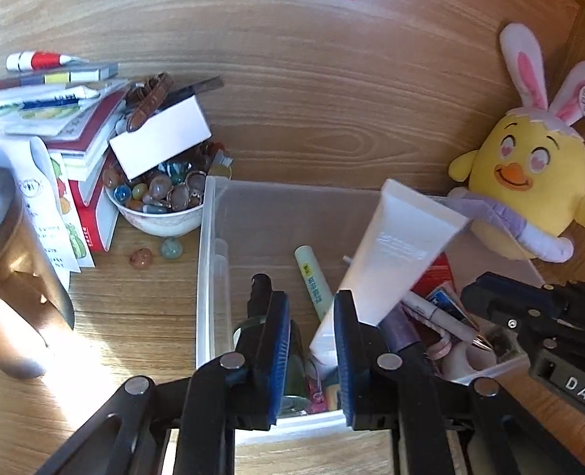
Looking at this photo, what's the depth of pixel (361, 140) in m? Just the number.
0.328
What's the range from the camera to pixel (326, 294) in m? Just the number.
0.231
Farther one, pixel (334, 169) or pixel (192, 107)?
pixel (334, 169)
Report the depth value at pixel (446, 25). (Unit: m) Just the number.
0.241
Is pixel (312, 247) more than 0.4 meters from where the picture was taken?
No.
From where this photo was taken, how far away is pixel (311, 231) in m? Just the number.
0.254
